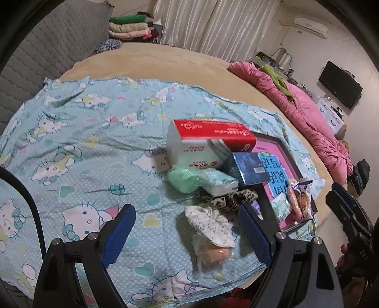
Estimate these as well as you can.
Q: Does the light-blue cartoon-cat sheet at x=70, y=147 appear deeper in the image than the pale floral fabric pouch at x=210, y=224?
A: yes
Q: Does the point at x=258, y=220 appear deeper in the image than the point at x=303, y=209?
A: no
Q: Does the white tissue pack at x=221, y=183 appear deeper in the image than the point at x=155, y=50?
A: no
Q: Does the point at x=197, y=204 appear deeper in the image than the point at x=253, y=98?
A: no
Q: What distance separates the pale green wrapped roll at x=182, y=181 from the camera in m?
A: 0.233 metres
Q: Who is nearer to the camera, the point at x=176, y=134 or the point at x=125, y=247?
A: the point at x=125, y=247
